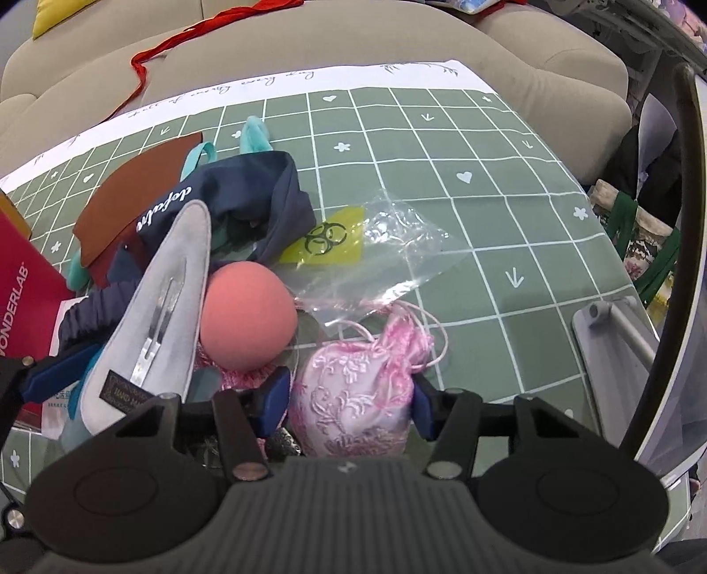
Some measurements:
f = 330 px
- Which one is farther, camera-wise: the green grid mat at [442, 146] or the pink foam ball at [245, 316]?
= green grid mat
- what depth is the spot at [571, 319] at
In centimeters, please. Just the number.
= 17.7
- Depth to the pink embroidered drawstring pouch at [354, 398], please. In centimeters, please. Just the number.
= 12.3
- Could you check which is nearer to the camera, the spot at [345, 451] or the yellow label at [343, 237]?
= spot at [345, 451]
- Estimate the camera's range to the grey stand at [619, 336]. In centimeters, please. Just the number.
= 15.2
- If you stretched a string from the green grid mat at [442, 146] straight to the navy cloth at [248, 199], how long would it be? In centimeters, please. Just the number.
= 17.8
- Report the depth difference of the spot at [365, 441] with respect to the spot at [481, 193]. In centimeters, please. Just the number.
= -11.1
